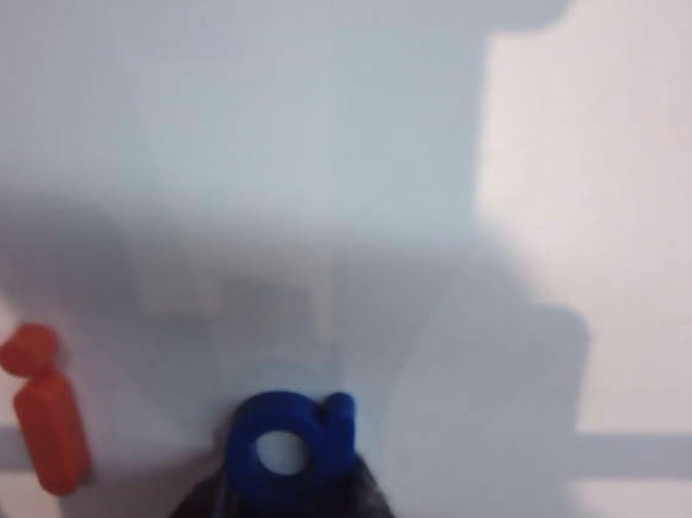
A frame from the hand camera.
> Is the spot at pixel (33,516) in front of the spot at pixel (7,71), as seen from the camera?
No.
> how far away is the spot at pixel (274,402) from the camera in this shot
0.092 m.
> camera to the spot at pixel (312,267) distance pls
0.085 m.
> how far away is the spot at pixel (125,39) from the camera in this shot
0.072 m.
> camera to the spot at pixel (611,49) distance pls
0.074 m.
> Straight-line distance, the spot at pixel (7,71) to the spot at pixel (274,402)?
0.063 m.
